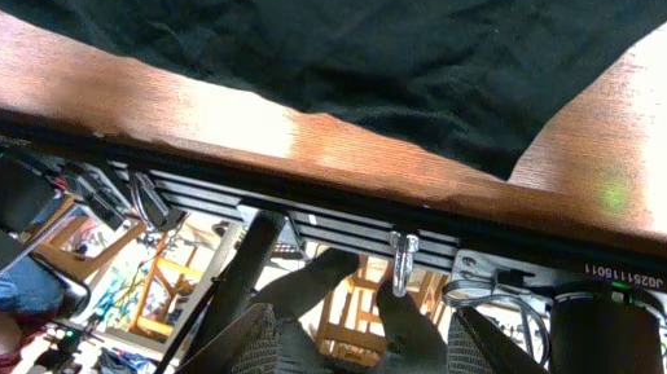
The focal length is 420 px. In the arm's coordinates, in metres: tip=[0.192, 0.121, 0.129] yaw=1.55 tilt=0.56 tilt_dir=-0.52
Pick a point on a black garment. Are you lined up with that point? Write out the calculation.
Black garment: pixel (435, 39)
Spot straight below the gripper: (458, 4)
Error right in the image ≈ -0.008 m
Error up in the image ≈ -0.018 m
Image right, in the arm's axes = (cos(yaw), sin(yaw)) = (cos(1.55), sin(1.55)) = (0.021, 1.000)
Image up, in the arm's axes = (-sin(yaw), cos(yaw)) = (-1.000, 0.021)
Move = error right × image right + error up × image up = -0.008 × (0.021, 1.000) + (-0.018) × (-1.000, 0.021) = (0.018, -0.008) m
Target = tip + move = (0.192, 0.121) + (0.018, -0.008) = (0.210, 0.113) m
Distance to move = √(0.018² + (-0.008)²) = 0.01970 m
Lined up (within 0.02 m)? 0.01970 < 0.02, so yes
